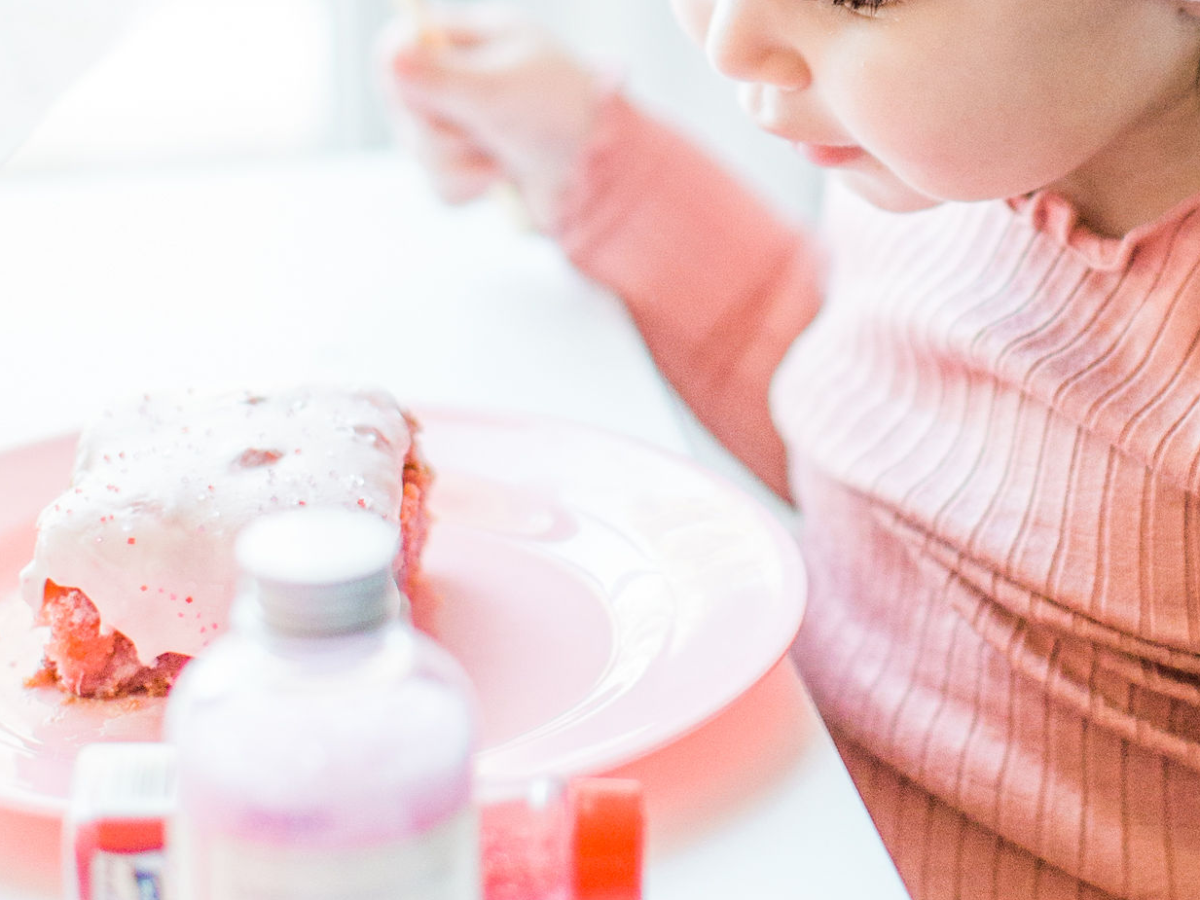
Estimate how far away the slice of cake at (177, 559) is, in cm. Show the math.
Edge pixels: (31, 679), (413, 424)
Physical size ≈ 11.8 cm
Size in the image = √((413 - 31)² + (679 - 424)²) = 459 px
Focal length ≈ 2860 px
Depth = focal length · physical size / size in the image = 2860 · 11.8 / 459 = 73.5 cm
